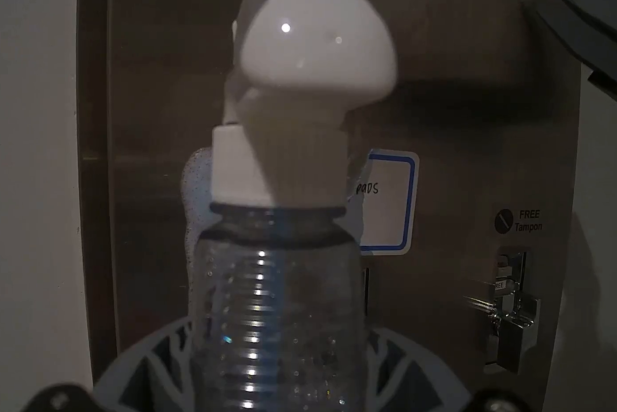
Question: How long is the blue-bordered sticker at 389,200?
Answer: Best guess, 5.9 cm.

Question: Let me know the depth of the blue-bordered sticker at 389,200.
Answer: About 23.9 cm from the camera.

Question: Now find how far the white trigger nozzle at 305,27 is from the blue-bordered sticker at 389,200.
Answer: Close to 17.1 cm.

